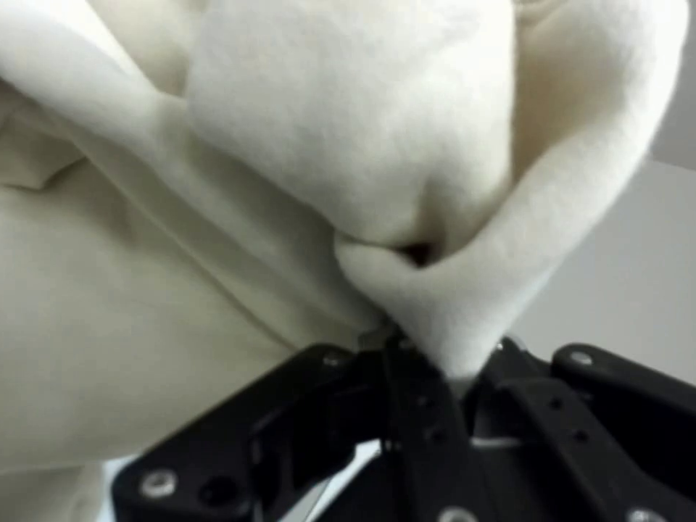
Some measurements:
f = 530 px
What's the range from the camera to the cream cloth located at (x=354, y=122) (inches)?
3.8 in
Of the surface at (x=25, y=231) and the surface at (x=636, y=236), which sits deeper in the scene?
the surface at (x=636, y=236)
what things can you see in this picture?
there's a big piece of cream fabric and a black gripper with metal screws.
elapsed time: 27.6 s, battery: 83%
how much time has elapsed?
27.6 seconds have elapsed.
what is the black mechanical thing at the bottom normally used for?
it's a gripper, used for grabbing and holding objects.
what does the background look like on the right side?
it's a plain, pale grey surface with nothing on it.
